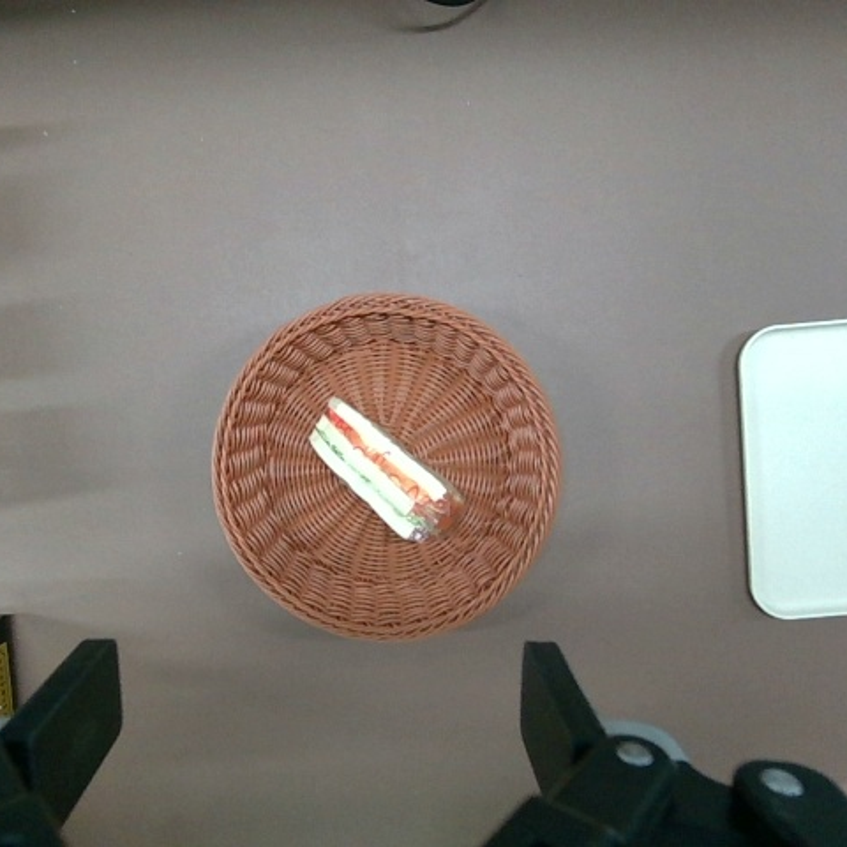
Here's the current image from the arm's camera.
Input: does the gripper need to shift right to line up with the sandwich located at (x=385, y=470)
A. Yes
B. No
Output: A.
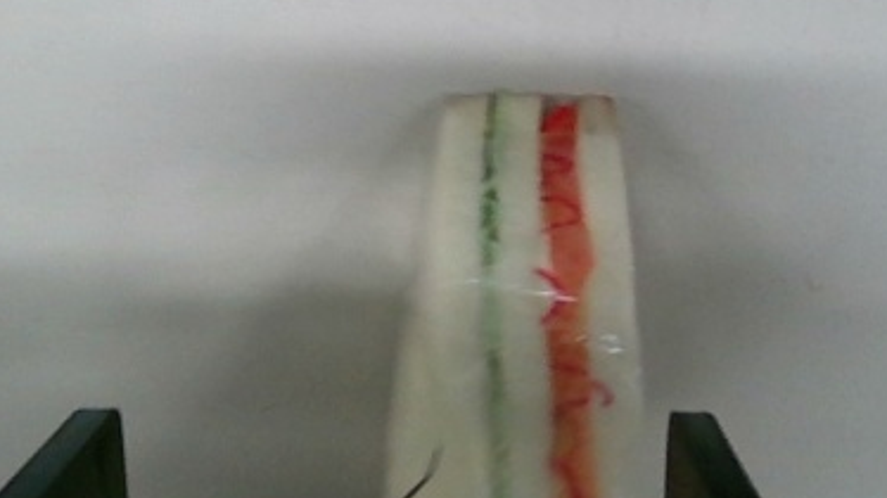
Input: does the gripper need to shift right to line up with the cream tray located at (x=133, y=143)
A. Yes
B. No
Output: B.
